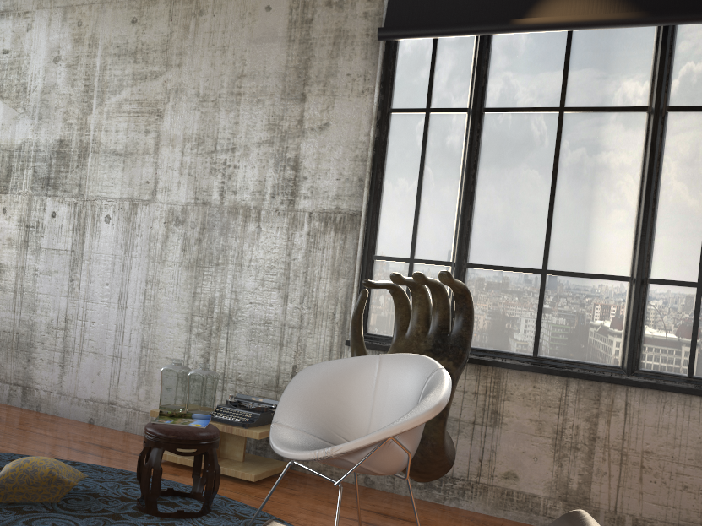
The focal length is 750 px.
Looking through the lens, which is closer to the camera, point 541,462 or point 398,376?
point 398,376

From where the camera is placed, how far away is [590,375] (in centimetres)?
450

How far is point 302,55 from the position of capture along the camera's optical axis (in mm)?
5512

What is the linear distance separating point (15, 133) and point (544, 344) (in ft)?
16.1

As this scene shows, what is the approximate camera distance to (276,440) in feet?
11.3

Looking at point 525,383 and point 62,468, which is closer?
point 62,468

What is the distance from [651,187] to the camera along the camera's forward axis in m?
4.56

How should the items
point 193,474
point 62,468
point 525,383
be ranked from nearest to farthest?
point 62,468, point 193,474, point 525,383

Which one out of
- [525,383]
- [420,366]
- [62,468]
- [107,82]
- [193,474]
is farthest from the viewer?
[107,82]

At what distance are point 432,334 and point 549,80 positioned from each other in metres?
1.83

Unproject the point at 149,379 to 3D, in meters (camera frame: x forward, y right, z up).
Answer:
(5.85, -1.60, -0.92)

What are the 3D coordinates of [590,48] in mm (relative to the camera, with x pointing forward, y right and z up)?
(4801, 1502, 1343)

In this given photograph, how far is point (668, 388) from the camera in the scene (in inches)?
170

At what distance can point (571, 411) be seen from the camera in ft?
15.0

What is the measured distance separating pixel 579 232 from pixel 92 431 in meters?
3.91

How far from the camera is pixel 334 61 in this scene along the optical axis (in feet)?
17.7

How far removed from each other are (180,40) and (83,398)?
302 cm

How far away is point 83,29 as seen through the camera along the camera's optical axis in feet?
21.0

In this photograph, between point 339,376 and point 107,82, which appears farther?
point 107,82

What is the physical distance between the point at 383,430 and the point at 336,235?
7.67 ft

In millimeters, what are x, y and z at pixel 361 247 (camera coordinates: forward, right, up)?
(5275, 76, 106)

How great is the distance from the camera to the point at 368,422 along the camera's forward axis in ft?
12.6

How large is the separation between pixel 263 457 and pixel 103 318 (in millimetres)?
1893
